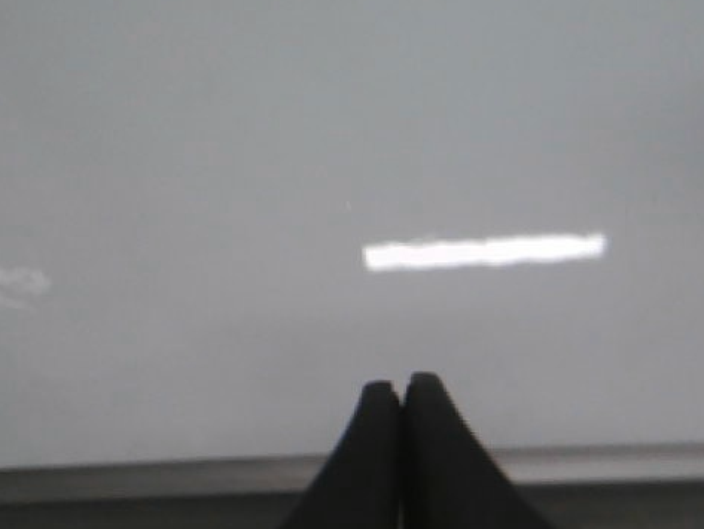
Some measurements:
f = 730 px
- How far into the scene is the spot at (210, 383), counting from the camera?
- roughly 15.0 inches
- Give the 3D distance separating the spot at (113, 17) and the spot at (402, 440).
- roughly 14.0 inches
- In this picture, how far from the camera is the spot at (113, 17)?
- roughly 15.3 inches
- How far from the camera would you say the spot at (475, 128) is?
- roughly 14.3 inches
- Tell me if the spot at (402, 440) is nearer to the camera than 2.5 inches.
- no
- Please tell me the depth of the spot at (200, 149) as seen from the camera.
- roughly 15.0 inches
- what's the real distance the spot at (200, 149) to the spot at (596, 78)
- roughly 8.1 inches
